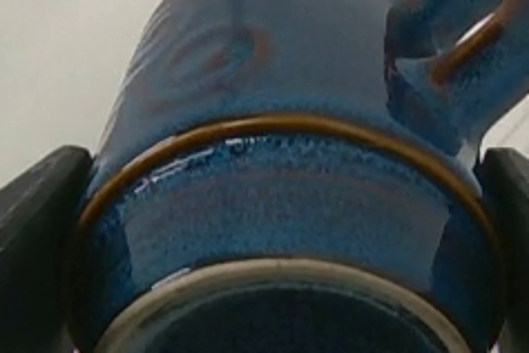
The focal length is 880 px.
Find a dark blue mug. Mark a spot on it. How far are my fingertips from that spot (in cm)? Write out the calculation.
Where the fingertips would meet: at (290, 166), depth ≈ 14.9 cm
Dark blue mug: at (284, 269), depth ≈ 9.8 cm
Ahead = object depth − fingertip depth = 9.8 − 14.9 = -5.1 cm
Right of the fingertips ≈ 0.1 cm
Down from the fingertips ≈ 0.5 cm
Distance = √(ahead² + right² + down²) = √((-5.1)² + 0.1² + 0.5²) = 5.1 cm
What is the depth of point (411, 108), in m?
0.121
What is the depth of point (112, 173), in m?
0.115
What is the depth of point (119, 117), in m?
0.129
